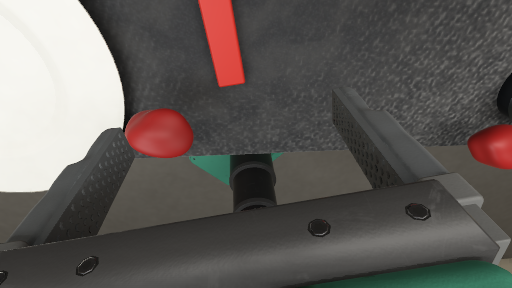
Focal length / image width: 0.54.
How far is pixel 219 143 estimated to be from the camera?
1.279 ft

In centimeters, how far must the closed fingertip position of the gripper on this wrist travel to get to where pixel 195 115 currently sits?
21.9

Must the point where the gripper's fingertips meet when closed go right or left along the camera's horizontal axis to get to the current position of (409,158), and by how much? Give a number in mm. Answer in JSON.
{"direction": "right", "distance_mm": 64}

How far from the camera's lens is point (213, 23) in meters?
0.285

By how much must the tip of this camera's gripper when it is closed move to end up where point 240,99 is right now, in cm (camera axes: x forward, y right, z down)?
(19.9, -0.5, -4.5)

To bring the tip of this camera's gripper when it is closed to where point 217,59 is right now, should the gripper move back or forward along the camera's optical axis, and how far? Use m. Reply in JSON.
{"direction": "forward", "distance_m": 0.156}

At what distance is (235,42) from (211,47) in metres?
0.026

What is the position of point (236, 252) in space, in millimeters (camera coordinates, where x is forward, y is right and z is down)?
(58, -4, 22)

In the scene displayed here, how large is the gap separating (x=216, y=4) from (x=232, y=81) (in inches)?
3.23

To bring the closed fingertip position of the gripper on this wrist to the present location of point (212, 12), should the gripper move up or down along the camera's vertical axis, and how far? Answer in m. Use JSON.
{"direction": "up", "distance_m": 0.119}

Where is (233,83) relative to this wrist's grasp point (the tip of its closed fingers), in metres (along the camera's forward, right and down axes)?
(0.175, -0.012, -0.059)

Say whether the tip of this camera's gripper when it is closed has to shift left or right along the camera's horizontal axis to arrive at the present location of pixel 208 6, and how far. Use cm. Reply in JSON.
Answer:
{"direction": "left", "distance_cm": 3.2}

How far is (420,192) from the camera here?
0.063 m

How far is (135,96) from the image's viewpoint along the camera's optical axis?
13.30 inches

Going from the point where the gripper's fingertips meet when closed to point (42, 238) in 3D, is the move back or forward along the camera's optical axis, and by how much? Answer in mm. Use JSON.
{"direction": "back", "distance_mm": 63}

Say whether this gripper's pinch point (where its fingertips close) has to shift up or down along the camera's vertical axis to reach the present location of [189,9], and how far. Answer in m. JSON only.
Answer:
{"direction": "up", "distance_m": 0.125}

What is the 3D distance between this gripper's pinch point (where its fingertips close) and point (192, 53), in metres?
0.192

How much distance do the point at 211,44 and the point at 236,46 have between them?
0.026 metres

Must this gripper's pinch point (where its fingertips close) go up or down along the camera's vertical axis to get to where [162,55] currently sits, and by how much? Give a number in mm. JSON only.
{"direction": "up", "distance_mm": 87}

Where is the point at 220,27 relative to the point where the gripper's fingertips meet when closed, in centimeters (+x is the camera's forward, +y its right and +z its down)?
(13.6, -2.2, -10.8)
